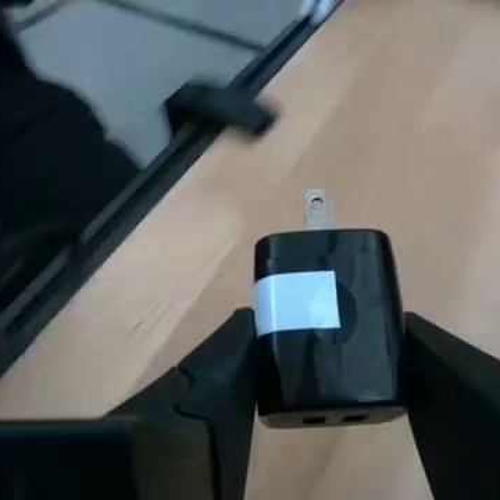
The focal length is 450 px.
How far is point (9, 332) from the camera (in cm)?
16.6
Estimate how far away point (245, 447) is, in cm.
8.2
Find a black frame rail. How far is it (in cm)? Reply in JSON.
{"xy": [211, 104], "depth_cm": 24.1}
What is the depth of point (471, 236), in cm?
20.3
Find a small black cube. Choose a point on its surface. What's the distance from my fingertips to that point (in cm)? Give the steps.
Where the fingertips would meet: pixel (326, 328), depth ≈ 10.9 cm
Small black cube: pixel (325, 327), depth ≈ 8.6 cm
Ahead = object depth - fingertip depth = 8.6 - 10.9 = -2.3 cm
Right of the fingertips ≈ -0.2 cm
Down from the fingertips ≈ -0.4 cm
Total distance = √(ahead² + right² + down²) = √((-2.3)² + (-0.2)² + (-0.4)²) = 2.3 cm
